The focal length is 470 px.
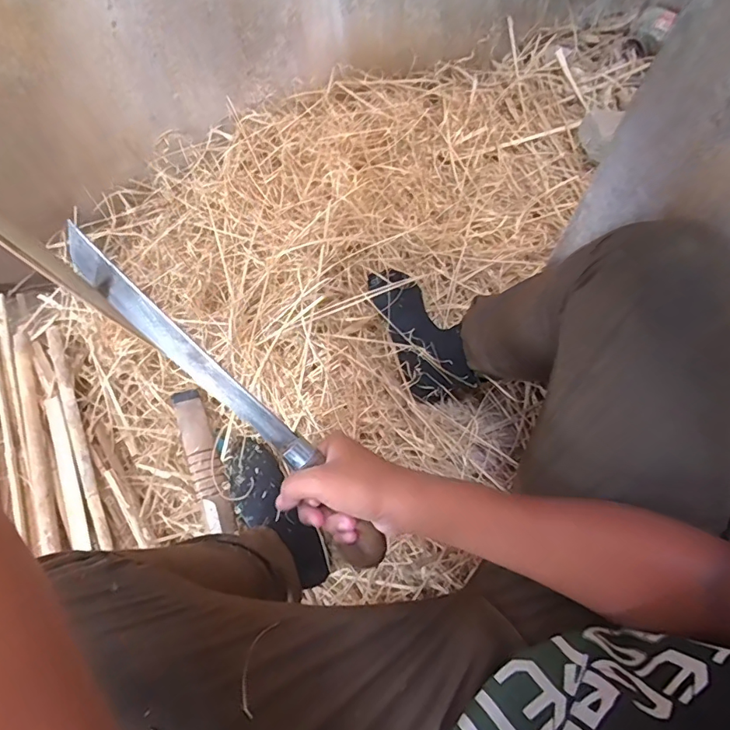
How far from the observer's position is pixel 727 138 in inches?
15.25

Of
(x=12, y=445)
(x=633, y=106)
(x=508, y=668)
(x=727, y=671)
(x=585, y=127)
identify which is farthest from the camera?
(x=585, y=127)

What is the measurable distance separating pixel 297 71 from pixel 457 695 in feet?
3.090

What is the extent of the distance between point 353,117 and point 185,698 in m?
0.877

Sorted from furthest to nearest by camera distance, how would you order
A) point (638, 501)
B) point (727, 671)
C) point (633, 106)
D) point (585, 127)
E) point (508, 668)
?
1. point (585, 127)
2. point (633, 106)
3. point (638, 501)
4. point (508, 668)
5. point (727, 671)

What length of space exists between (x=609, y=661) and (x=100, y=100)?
3.023 feet

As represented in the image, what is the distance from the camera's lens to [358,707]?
34.8 cm

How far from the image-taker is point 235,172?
2.731 ft

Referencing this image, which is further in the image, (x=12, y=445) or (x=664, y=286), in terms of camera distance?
(x=12, y=445)

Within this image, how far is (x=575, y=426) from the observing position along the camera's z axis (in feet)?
1.391

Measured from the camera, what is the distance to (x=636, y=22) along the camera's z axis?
1.072 m

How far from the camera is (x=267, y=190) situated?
0.834m

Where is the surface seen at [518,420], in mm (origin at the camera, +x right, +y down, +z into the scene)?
(254, 90, 797)

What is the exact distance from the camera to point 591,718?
0.854 ft

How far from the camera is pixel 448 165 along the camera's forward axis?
92.1cm

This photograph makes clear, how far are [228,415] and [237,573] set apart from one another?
0.294 meters

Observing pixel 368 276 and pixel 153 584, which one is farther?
pixel 368 276

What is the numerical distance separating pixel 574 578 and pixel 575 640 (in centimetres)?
4.1

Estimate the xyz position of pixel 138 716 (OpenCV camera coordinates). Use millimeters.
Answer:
(-141, 217, 296)

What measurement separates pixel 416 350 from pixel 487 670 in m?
0.433

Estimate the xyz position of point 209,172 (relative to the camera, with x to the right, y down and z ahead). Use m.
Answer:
(-0.288, -0.356, 0.858)

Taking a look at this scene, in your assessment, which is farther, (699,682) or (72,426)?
(72,426)

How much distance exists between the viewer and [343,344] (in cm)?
76.3
